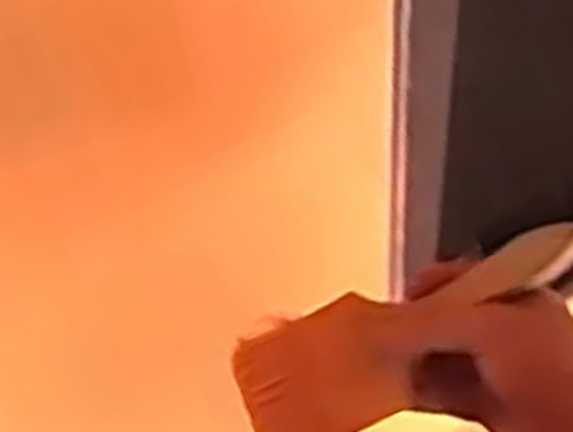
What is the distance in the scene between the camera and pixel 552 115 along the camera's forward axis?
1365mm

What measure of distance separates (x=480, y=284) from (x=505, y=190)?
2.585 feet

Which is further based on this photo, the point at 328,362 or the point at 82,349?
the point at 82,349

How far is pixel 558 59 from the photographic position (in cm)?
135.1

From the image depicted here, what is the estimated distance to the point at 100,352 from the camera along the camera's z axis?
4.208 ft

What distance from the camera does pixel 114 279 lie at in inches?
49.29

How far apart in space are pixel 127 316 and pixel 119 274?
0.152ft

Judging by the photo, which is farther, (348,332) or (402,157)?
(402,157)

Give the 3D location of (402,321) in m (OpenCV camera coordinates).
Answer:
(0.057, 0.052, 0.602)

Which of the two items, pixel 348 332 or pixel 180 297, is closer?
pixel 348 332

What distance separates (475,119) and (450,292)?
30.89 inches

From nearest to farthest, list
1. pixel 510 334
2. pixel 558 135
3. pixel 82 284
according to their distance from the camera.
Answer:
1. pixel 510 334
2. pixel 82 284
3. pixel 558 135

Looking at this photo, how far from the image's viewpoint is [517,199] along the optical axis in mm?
1373

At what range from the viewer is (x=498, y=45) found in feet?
4.436

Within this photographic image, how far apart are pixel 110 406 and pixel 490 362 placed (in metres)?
0.806

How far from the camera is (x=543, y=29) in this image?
4.454ft

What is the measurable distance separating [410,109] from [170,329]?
0.596 metres

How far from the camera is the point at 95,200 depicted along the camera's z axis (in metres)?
1.226

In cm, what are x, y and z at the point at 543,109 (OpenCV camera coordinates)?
(28.6, -11.9, 136.3)

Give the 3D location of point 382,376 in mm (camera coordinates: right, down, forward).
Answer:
(46, 78, 594)

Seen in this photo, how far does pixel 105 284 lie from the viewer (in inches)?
49.35

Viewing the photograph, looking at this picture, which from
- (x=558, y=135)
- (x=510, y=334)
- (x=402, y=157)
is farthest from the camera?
(x=558, y=135)

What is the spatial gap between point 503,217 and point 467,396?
0.754m
